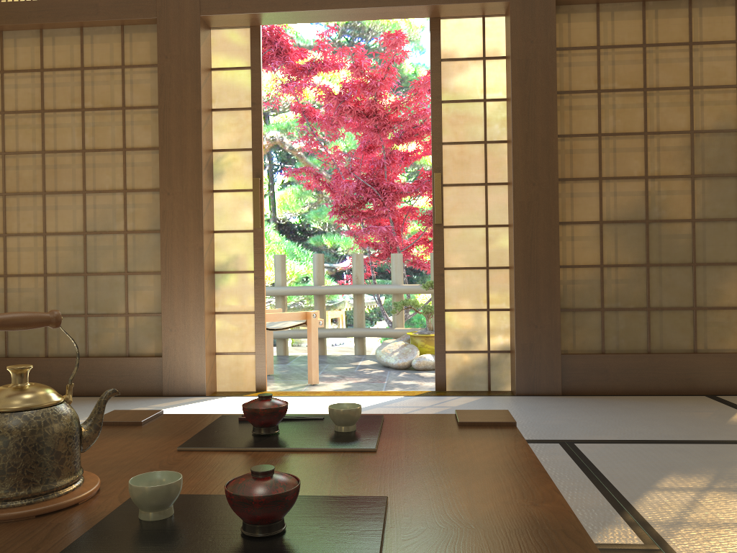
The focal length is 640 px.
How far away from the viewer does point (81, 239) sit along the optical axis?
3.88 meters

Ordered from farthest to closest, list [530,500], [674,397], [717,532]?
[674,397] → [717,532] → [530,500]

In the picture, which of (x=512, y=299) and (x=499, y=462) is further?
(x=512, y=299)

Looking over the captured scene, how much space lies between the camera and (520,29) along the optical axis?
11.8 ft

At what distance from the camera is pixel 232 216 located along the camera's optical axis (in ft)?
12.9

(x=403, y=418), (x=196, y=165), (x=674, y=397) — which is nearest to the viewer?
(x=403, y=418)

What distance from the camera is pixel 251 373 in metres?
3.92

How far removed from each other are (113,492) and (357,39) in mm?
9868

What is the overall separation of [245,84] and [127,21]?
2.52ft

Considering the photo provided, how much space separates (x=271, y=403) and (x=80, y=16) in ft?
11.1

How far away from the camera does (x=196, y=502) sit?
0.96 metres

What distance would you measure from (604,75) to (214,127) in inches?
91.7

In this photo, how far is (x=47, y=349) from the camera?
3.90 meters

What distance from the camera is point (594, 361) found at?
11.8ft

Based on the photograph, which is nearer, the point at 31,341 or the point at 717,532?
the point at 717,532

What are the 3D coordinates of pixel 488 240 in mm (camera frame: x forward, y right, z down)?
(3803, 714, -217)

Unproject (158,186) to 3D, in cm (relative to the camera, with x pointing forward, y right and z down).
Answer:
(384, -126, -54)

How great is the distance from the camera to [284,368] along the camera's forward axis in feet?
18.3

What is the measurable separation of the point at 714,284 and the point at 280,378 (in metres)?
3.10

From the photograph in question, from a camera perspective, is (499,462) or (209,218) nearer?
(499,462)

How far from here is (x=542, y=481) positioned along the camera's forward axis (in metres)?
1.05

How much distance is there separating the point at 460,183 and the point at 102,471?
3.00 metres

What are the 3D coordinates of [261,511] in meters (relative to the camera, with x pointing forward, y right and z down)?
(0.81, -0.14, 0.30)
